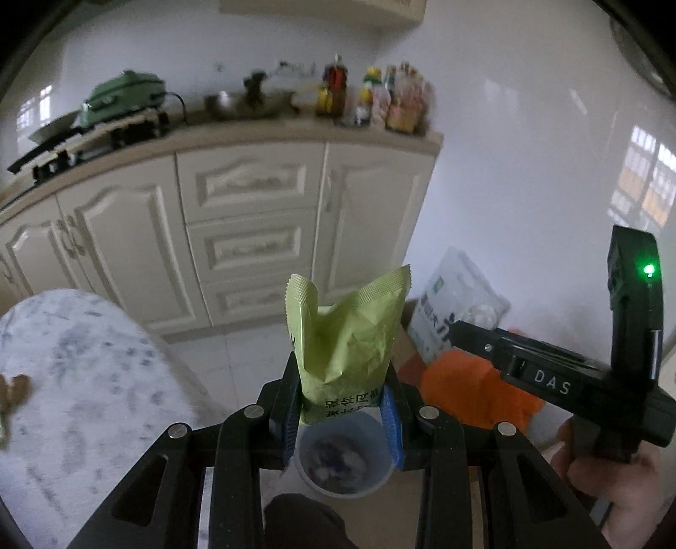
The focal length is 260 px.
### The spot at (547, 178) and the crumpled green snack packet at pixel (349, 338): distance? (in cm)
approximately 72.8 centimeters

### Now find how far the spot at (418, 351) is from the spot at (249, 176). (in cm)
approximately 77.0 centimeters

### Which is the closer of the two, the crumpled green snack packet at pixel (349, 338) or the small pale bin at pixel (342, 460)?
the crumpled green snack packet

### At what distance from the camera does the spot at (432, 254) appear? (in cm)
approximately 95.8 centimeters

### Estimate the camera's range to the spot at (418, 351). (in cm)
approximately 90.3 centimeters

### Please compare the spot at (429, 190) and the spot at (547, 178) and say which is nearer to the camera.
the spot at (547, 178)

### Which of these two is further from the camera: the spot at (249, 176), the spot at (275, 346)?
the spot at (275, 346)

